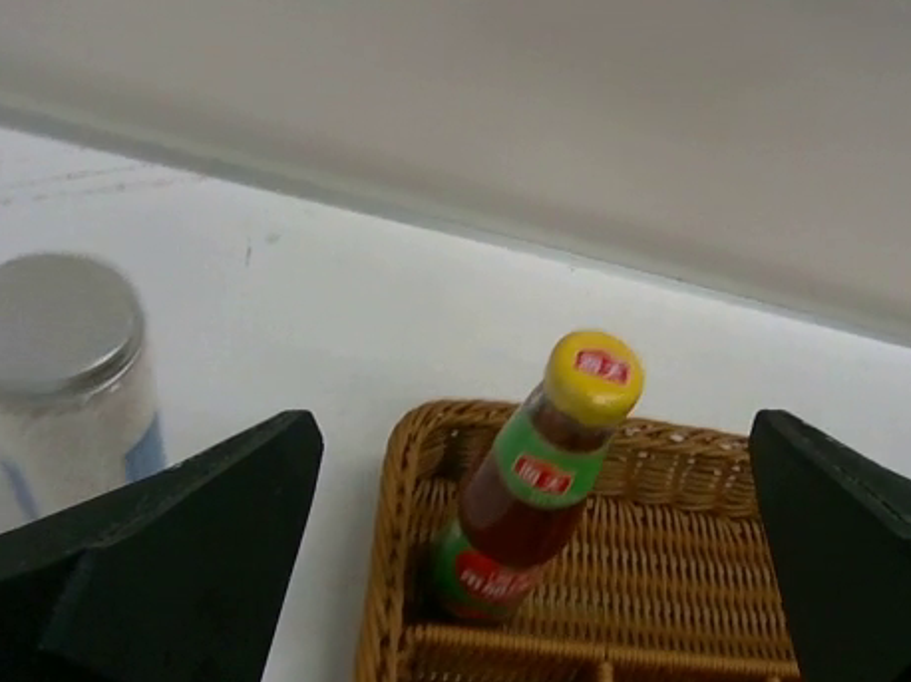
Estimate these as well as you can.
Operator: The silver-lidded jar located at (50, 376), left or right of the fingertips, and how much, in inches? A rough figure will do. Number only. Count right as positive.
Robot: -6
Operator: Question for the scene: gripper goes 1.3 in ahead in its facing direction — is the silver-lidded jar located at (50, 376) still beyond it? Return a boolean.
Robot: True
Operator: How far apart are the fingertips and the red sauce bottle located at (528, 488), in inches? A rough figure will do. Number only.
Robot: 6
